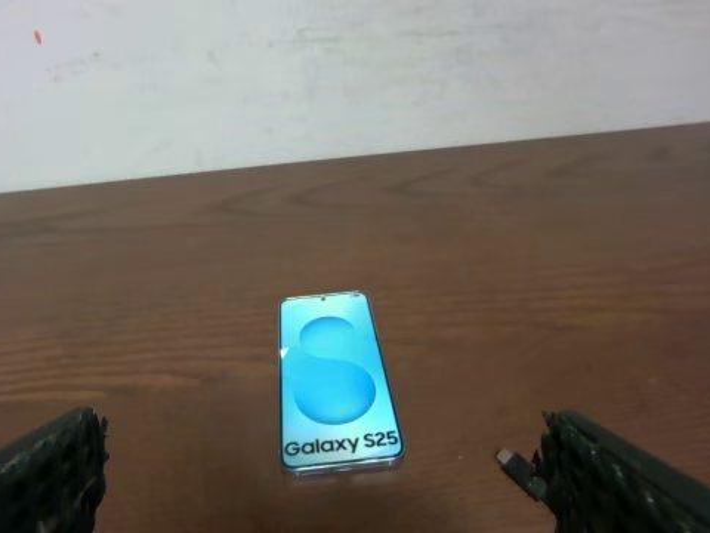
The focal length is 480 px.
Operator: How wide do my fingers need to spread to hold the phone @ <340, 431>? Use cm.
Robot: 6.7 cm.
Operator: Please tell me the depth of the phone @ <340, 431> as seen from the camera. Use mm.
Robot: 275 mm.
